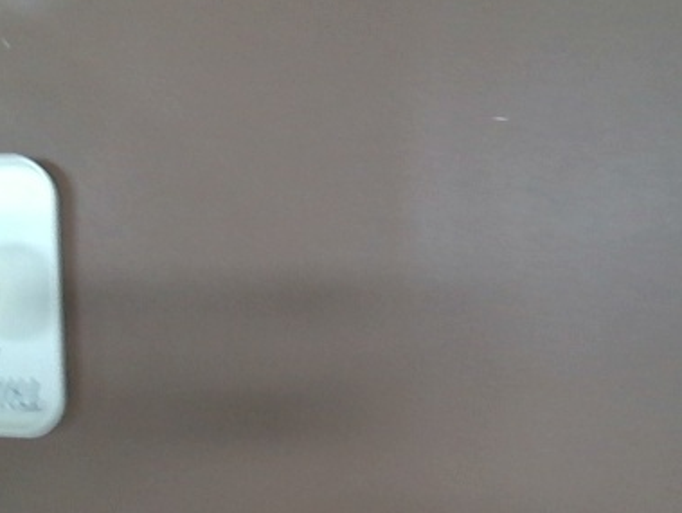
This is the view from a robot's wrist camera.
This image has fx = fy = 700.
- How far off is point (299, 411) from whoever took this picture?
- 52.4 cm
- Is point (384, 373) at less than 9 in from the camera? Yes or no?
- No
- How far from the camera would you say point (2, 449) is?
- 56.0 cm
